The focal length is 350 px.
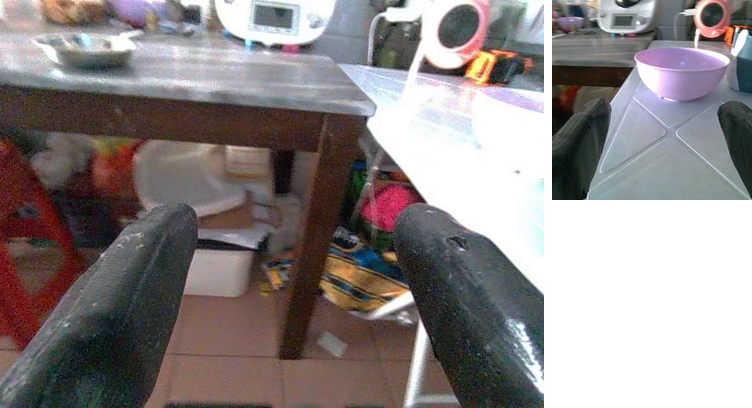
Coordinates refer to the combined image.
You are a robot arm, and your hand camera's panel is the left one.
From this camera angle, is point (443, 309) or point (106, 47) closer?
point (443, 309)

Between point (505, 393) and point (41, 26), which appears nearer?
point (505, 393)

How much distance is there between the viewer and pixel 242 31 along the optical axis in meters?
0.779

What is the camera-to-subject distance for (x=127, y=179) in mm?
1056

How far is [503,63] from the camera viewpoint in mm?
715

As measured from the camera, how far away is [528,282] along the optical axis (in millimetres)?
63

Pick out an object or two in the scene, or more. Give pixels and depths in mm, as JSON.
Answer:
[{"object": "wooden table", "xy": [187, 85], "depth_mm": 478}]

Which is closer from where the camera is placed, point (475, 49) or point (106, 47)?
point (106, 47)

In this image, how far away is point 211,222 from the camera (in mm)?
929

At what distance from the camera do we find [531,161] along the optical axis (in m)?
0.310

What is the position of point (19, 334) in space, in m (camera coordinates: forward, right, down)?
(0.809, -0.605, 0.310)

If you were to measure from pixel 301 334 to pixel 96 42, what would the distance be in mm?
734

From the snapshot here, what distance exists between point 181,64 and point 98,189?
64.6 centimetres

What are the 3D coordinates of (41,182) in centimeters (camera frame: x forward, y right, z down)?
(83.5, -57.2, -4.9)

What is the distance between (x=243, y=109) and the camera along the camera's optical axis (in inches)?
19.84

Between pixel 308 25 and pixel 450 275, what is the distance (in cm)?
82.7

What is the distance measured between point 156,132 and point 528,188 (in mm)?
473

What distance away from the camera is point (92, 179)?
41.93 inches
